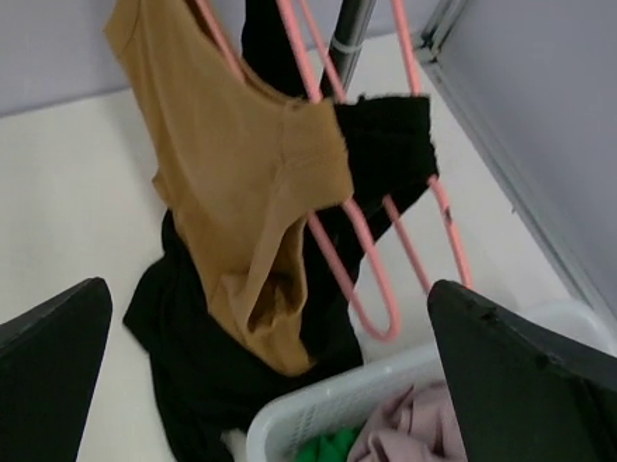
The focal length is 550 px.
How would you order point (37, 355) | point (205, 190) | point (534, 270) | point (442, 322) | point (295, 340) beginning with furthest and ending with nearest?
1. point (534, 270)
2. point (295, 340)
3. point (205, 190)
4. point (442, 322)
5. point (37, 355)

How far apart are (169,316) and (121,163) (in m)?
0.192

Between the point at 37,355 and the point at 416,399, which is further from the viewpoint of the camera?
the point at 416,399

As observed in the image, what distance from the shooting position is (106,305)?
0.148 metres

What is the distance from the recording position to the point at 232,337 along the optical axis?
0.503m

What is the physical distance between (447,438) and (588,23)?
1.570 ft

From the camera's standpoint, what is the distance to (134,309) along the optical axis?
521 mm

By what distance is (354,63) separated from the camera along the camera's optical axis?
0.412 metres

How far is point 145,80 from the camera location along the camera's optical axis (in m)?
0.462

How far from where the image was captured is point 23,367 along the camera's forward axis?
0.322 feet

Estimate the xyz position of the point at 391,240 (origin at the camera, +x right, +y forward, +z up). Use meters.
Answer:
(0.093, 0.630, -0.011)

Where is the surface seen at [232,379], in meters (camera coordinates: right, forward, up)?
(-0.068, 0.489, -0.134)

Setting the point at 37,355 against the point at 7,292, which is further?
the point at 7,292

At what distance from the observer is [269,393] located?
495 mm

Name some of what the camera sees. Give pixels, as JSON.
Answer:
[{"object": "pink hanger", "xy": [339, 271]}]

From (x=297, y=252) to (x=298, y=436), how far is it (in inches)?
7.63

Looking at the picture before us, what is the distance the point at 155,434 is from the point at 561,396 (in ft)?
1.520

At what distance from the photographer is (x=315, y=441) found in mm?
469
